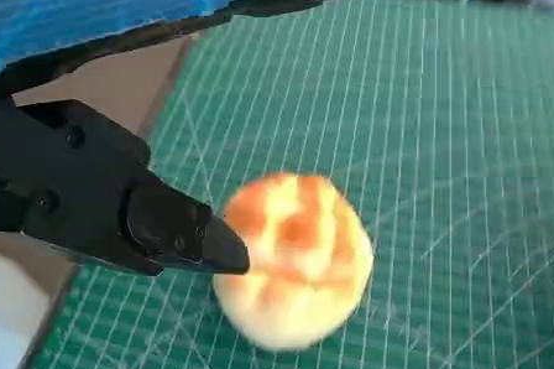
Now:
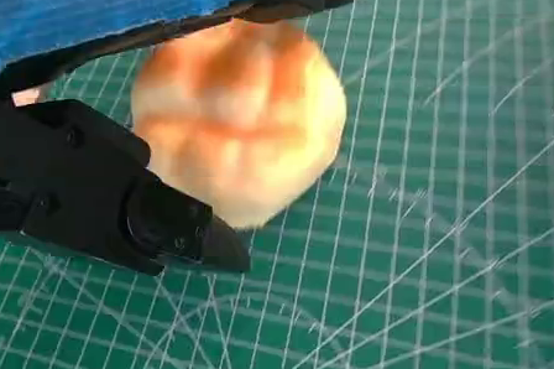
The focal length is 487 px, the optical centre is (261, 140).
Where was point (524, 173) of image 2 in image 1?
[493, 320]
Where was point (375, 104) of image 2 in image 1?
[385, 254]
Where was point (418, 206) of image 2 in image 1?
[421, 340]
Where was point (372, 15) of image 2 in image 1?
[380, 178]
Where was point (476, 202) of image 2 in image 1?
[462, 340]
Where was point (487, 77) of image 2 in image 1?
[466, 241]
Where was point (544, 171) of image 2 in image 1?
[506, 319]
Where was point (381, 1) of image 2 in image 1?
[386, 167]
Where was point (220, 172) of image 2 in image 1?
[293, 312]
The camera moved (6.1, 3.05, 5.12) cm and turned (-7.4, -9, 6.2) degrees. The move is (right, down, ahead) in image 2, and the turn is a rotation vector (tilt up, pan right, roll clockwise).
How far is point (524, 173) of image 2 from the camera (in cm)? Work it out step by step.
Match in image 1: (493, 320)
Lens distortion: small
With the camera's turn undone = (493, 320) rotated by (7.4, 9, -6.2) degrees = (601, 233)
Shift in x = 601 − 524 = 77 px
Pixels from centre = 601 − 261 = 340 px
Depth = (focal length × move right − pixels from centre × move ahead) / shift = (487 × 6.1 − 340 × 5.12) / 77 = (2970.7 − 1740.8) / 77 = 1229.9 / 77 = 16.0 cm
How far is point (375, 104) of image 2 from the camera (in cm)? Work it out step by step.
Match in image 1: (385, 254)
Lens distortion: small
With the camera's turn undone = (385, 254) rotated by (7.4, 9, -6.2) degrees = (476, 175)
Shift in x = 476 − 375 = 101 px
Pixels from centre = 476 − 261 = 215 px
Depth = (focal length × move right − pixels from centre × move ahead) / shift = (487 × 6.1 − 215 × 5.12) / 101 = (2970.7 − 1100.8) / 101 = 1869.9 / 101 = 18.5 cm
